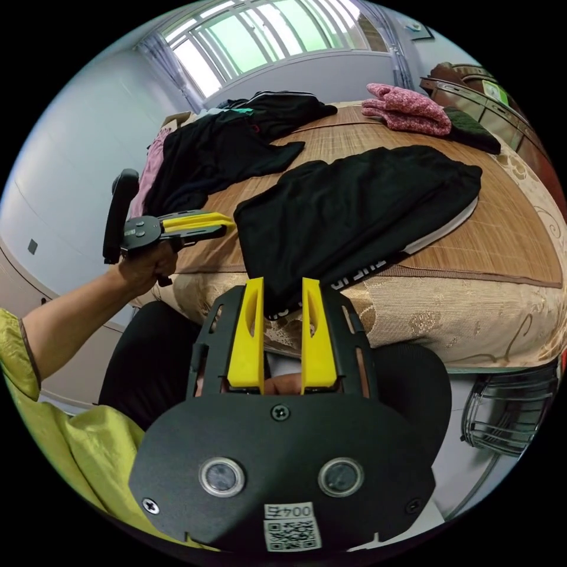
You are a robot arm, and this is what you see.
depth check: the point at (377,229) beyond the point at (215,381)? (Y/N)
Y

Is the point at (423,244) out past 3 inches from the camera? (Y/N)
Y

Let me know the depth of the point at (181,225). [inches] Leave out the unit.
7.8

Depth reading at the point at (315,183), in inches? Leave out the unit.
10.1

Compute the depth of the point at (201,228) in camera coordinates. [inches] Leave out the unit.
8.0

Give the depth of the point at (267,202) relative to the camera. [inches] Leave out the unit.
10.7

